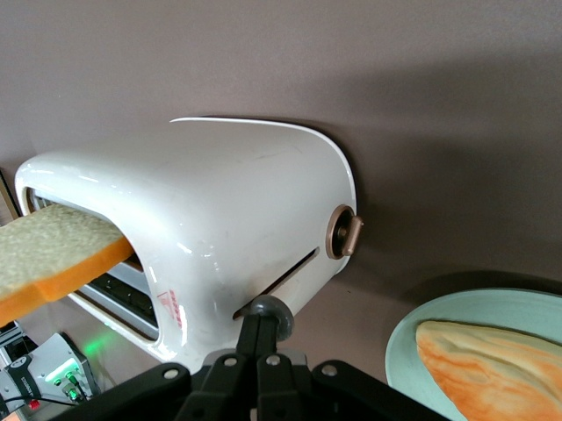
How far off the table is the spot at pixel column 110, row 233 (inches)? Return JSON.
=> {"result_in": 6}
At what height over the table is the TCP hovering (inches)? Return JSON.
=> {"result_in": 6}
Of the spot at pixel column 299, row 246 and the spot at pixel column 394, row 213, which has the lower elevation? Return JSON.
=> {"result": "spot at pixel column 394, row 213"}
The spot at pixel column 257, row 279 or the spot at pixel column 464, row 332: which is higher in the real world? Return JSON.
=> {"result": "spot at pixel column 257, row 279"}
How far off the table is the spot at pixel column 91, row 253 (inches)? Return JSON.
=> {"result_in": 7}
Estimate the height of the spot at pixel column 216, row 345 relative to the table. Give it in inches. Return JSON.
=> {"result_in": 6}
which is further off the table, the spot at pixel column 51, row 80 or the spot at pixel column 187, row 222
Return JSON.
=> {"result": "spot at pixel column 187, row 222"}
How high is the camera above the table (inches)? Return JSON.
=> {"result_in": 9}
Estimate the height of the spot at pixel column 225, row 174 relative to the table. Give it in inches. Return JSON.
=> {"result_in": 5}
